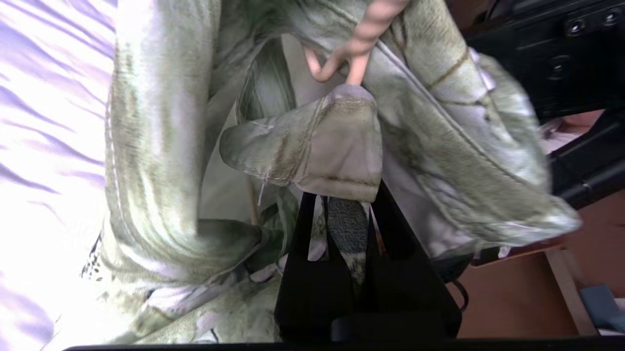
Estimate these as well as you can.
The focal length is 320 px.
line length the surface at x=43, y=317 to the surface at x=73, y=253 = 57 mm
viewer distance to the surface at x=45, y=303 = 279 mm
range to the surface at x=43, y=317 = 274 mm
depth at the surface at x=73, y=253 = 302 mm
